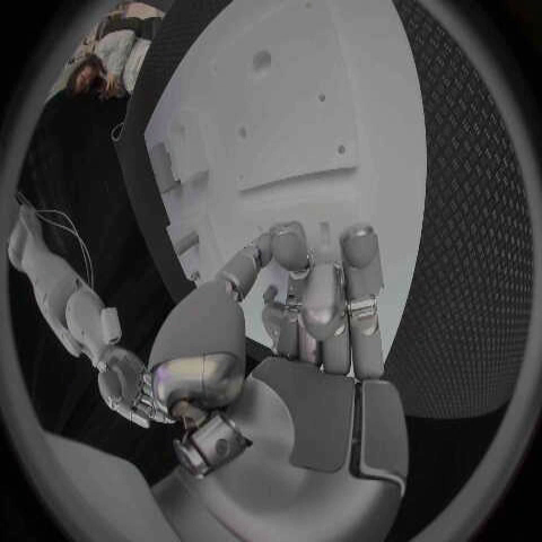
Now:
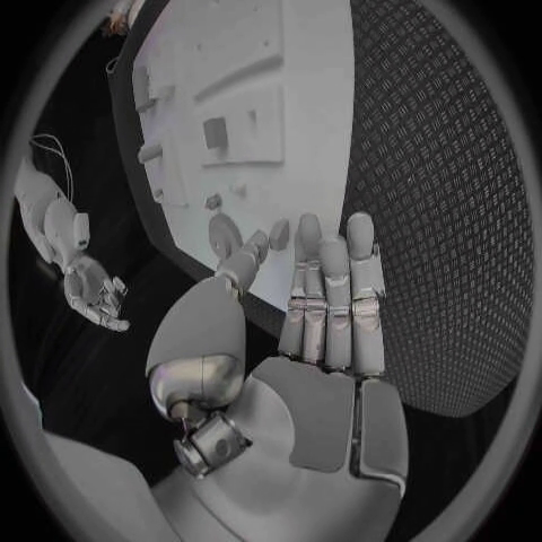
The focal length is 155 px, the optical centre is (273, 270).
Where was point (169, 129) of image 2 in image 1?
[204, 216]
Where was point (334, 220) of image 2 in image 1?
[399, 308]
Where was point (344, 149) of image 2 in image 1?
[413, 252]
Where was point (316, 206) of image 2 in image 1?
[383, 299]
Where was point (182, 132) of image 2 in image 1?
[222, 221]
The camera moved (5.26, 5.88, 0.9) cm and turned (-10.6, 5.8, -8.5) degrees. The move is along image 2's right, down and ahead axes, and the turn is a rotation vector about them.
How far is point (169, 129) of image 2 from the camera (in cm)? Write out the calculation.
Same point in image 1: (204, 216)
Lens distortion: too large to triangulate
Estimated depth ≈ 16.0 cm
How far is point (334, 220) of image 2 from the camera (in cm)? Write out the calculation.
Same point in image 1: (399, 308)
Lens distortion: too large to triangulate
Estimated depth ≈ 13.0 cm
